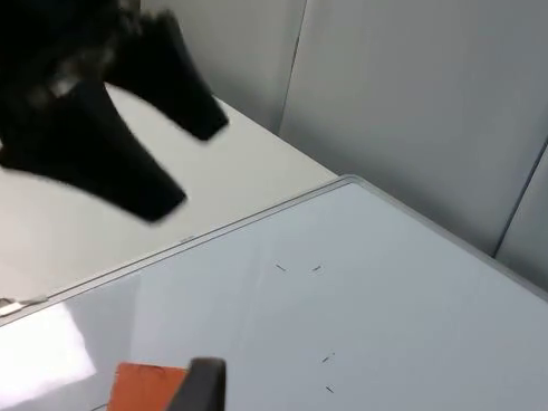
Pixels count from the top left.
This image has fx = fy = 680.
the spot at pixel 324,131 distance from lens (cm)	101
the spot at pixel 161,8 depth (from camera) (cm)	121
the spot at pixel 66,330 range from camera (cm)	61
